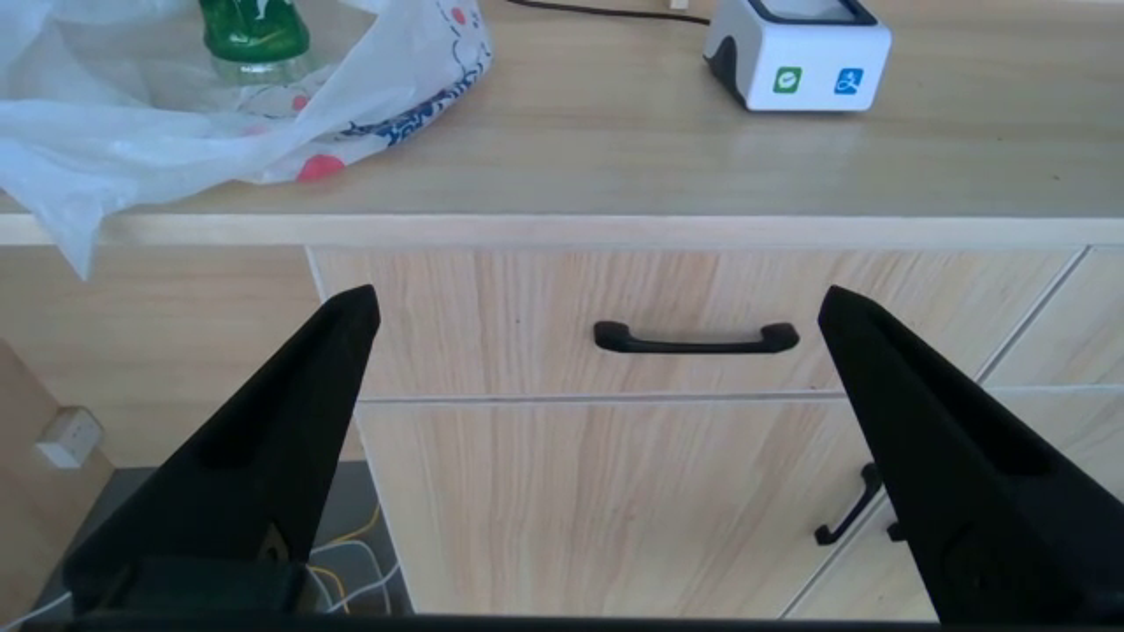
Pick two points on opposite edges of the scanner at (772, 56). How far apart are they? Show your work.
Actual size: about 13.4 cm
Edges: (703, 56), (887, 56)
Size in the image = 887 - 703 = 184 px
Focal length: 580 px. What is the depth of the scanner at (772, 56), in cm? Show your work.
Depth = focal length * actual size / size in the image = 580 * 13.4 / 184 = 42.2 cm
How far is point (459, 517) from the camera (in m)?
0.52
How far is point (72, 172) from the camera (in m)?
0.25
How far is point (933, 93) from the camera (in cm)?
46.9
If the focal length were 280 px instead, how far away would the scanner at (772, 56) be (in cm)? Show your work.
Depth = focal length * actual size / size in the image = 280 * 13.4 / 184 = 20.4 cm
